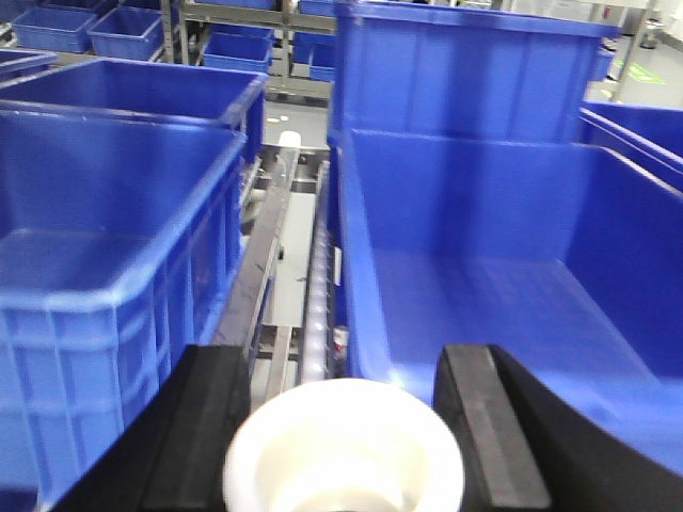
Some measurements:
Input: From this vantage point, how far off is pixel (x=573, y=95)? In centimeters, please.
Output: 69 centimeters.
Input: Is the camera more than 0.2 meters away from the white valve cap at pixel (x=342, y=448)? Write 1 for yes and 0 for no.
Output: 0
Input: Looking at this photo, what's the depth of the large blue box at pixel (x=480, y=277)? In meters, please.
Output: 0.70 meters.
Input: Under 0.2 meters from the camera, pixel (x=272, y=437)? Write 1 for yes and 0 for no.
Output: 1
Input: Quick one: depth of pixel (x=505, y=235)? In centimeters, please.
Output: 74 centimeters.
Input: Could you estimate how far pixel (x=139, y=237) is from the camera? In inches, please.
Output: 29 inches.
